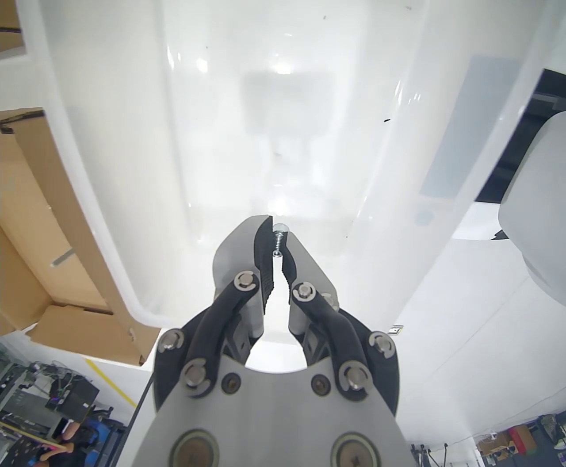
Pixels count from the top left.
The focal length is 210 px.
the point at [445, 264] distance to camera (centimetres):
104
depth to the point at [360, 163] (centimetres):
18
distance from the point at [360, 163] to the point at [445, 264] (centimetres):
119
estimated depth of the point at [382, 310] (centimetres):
17
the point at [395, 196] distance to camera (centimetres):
19
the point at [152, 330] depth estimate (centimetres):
30
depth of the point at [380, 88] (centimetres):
15
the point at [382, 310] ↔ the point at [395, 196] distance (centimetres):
10
